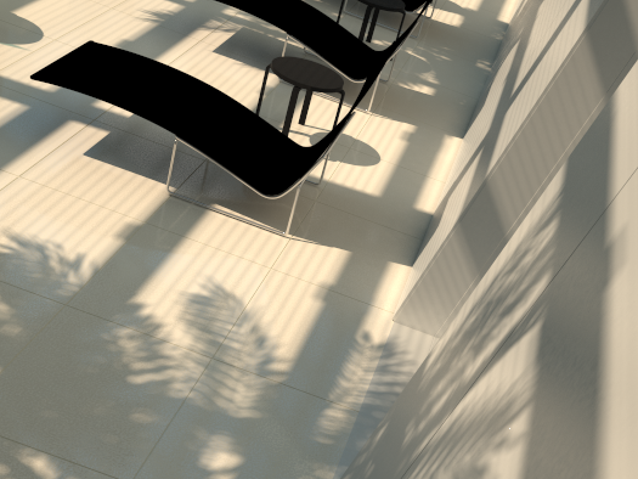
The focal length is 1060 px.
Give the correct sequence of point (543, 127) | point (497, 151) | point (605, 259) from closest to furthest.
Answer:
point (605, 259) → point (543, 127) → point (497, 151)

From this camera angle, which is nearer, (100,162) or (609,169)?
(609,169)

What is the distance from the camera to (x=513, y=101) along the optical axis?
699 centimetres

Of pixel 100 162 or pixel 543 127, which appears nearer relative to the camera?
pixel 543 127

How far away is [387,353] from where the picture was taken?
6105 millimetres

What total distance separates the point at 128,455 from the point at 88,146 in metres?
3.14

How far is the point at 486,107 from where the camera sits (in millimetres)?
8944

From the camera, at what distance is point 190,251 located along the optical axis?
654 centimetres

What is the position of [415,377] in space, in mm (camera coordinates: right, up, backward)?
(383, -545, -4206)

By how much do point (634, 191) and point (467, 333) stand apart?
1.17 meters

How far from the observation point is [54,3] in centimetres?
962

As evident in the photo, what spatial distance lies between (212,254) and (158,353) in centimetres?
117

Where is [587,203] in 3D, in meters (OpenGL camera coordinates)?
(0.76, 0.10, -3.03)

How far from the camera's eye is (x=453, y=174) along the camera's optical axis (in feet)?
27.0

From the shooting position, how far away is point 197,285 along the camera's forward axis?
6.22 m

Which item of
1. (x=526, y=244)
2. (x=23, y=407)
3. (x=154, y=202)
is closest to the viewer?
(x=526, y=244)

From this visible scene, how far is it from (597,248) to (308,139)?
6047 millimetres

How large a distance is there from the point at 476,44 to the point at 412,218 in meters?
4.93

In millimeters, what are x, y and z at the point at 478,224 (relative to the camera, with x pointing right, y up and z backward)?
(899, 82, -6070)

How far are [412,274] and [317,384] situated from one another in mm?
1438

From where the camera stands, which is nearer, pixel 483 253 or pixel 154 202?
pixel 483 253

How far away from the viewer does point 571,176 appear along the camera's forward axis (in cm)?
350

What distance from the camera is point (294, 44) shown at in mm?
10451
